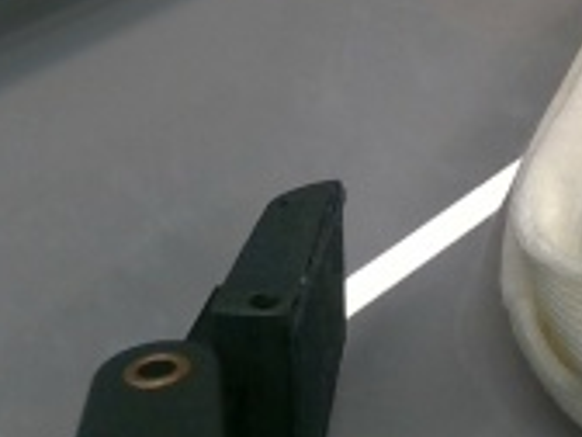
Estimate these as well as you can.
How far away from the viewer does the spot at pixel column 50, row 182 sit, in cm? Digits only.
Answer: 13.4
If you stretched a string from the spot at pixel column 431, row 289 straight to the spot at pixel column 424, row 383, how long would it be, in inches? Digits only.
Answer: 0.6
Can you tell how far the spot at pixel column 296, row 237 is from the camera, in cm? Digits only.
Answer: 8.6
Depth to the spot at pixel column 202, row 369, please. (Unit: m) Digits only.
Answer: 0.067
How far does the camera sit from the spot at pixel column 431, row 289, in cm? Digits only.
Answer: 12.3
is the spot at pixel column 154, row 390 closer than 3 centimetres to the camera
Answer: No
